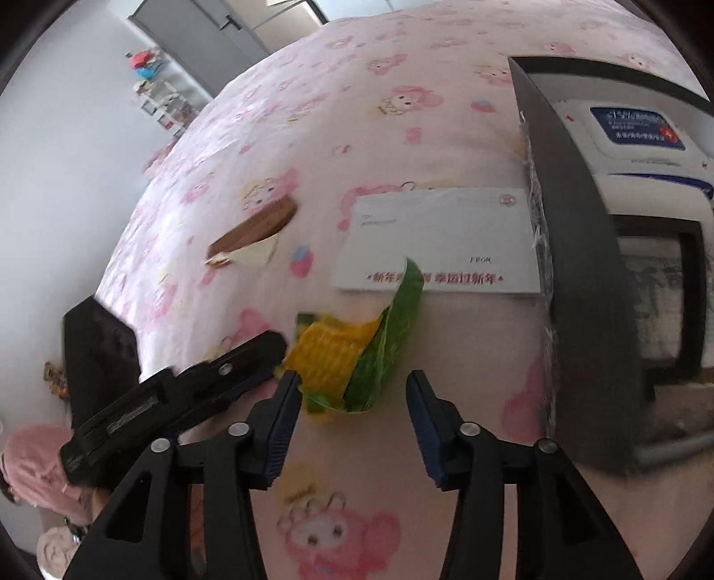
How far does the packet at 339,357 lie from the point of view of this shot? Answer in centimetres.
13.8
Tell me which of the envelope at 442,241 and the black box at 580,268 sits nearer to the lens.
black box
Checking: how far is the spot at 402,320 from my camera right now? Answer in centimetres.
14.6
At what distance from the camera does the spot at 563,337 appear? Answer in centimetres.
10.0
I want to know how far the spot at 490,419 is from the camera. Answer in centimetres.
12.5
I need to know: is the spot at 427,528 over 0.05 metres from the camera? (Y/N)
Y
